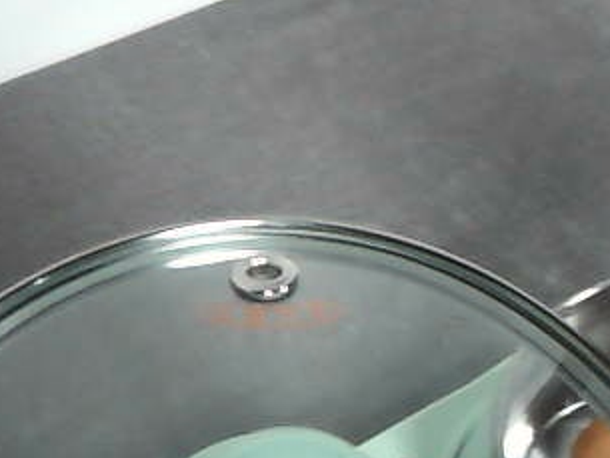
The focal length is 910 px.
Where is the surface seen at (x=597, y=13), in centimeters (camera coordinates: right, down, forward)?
(19.9, -14.7, 63.8)

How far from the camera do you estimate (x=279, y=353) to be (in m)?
0.179

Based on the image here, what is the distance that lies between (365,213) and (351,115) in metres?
0.074

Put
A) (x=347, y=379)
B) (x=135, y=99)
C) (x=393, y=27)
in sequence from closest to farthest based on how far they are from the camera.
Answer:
(x=347, y=379) < (x=135, y=99) < (x=393, y=27)

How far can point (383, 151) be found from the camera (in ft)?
1.804

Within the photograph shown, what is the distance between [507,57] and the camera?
60.5 centimetres

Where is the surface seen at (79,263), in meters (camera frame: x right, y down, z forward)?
(-0.044, 0.007, 0.178)

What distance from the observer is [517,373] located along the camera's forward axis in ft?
0.585

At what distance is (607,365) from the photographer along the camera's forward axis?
0.168 m

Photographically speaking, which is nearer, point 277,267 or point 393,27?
point 277,267

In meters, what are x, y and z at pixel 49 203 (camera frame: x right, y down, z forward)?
(-0.143, -0.014, 0.507)

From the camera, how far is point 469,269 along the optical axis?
0.181 m

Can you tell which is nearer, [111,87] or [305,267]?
[305,267]

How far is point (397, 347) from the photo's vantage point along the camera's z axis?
180mm

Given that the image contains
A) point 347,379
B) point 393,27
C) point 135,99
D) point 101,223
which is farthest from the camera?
point 393,27

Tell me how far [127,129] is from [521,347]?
402mm

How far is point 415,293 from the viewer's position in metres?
0.181

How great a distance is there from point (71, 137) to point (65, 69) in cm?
5.5

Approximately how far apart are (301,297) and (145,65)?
1.378 ft

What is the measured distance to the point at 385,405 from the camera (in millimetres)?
179

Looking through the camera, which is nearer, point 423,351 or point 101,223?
point 423,351

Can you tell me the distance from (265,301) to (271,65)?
0.418 m

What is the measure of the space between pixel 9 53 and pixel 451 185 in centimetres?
27.2
